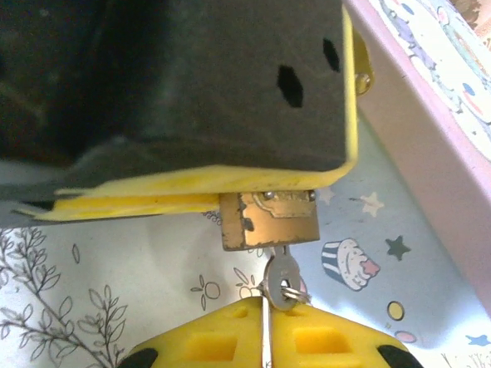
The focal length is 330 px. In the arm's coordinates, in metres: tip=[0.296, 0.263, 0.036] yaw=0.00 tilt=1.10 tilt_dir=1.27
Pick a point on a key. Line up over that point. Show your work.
Key: at (282, 282)
Going straight down, the gripper lands at: (265, 311)
Offset right in the image ≈ -0.005 m, ignoring height (the point only appears right of the landing spot because of the viewpoint)
Offset up in the image ≈ 0.004 m
Image right, in the arm's axes = (cos(yaw), sin(yaw)) = (cos(0.00), sin(0.00)) = (1.000, 0.000)
Image up, in the arm's axes = (-sin(yaw), cos(yaw)) = (0.000, 1.000)
Move = offset right · image right + offset up · image up = -0.005 · (1.000, 0.000) + 0.004 · (0.000, 1.000) = (-0.005, 0.004) m
Target = tip + move = (0.296, 0.263) + (-0.005, 0.004) = (0.291, 0.267) m
Length of the move = √((-0.005)² + 0.004²) = 0.006 m
Lined up before the move (within 0.02 m)? 0.006 < 0.02, so yes
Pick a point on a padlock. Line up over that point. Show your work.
Padlock: at (272, 223)
Going straight down, the gripper lands at: (265, 311)
Offset right in the image ≈ -0.014 m, ignoring height (the point only appears right of the landing spot because of the viewpoint)
Offset up in the image ≈ 0.013 m
Image right, in the arm's axes = (cos(yaw), sin(yaw)) = (cos(0.00), sin(0.00)) = (1.000, 0.000)
Image up, in the arm's axes = (-sin(yaw), cos(yaw)) = (0.000, 1.000)
Move = offset right · image right + offset up · image up = -0.014 · (1.000, 0.000) + 0.013 · (0.000, 1.000) = (-0.014, 0.013) m
Target = tip + move = (0.296, 0.263) + (-0.014, 0.013) = (0.282, 0.276) m
Length of the move = √((-0.014)² + 0.013²) = 0.019 m
Lined up before the move (within 0.02 m)? 0.019 < 0.02, so yes
